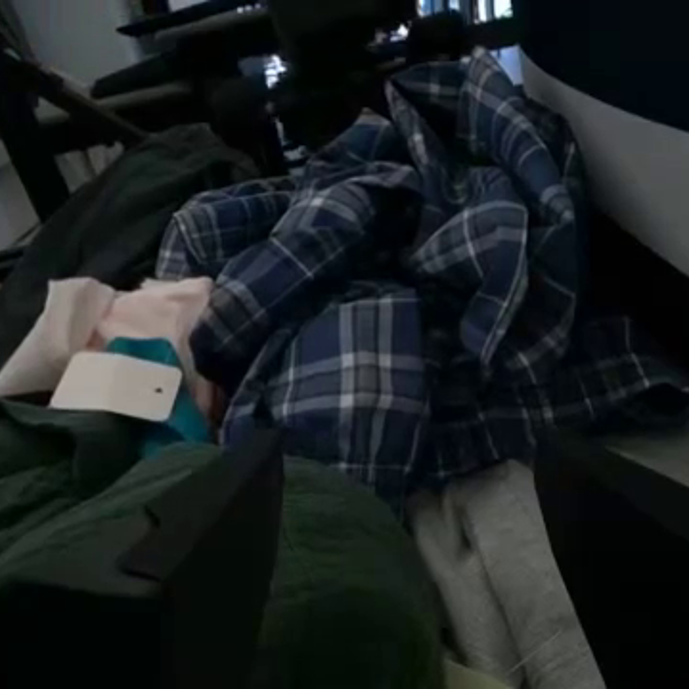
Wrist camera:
**Question:** If a printed copy of the photo were rotated by 180 degrees twice, where would the green garment at pixel 35,477 be, left or right?
**Answer:** Left.

**Question:** Which of the image's two halves, right or left, should you print if you want the part of the green garment at pixel 35,477 in the print?
**Answer:** Left.

